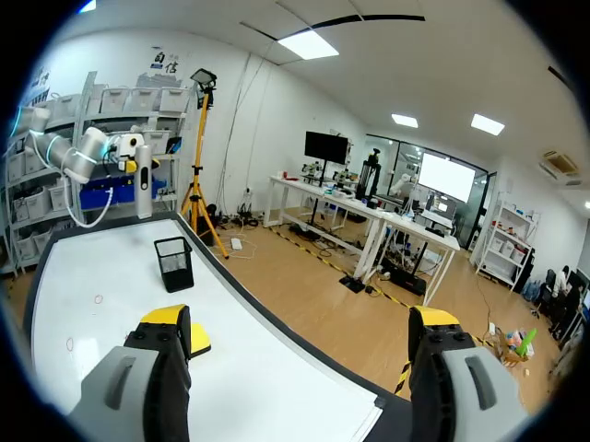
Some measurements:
For this image, determine the depth of the spot at (394, 262). Answer in m. Digits only. 2.37
The spot at (293, 387) — depth, in m? Digits only. 0.22
Need depth of the spot at (293, 130) from the camera. Answer in m. Digits only. 3.27
Quick one: depth of the spot at (225, 191), in m? Digits only. 2.71
Which is nearer to us in this shot, the spot at (403, 147) or the spot at (275, 144)? spot at (275, 144)
What's the depth of the spot at (430, 112) in this frame, in m? Digits only. 2.68
Not the pixel distance, the real one: how far is the spot at (430, 112) from the spot at (225, 191), in m? Digits only. 4.03
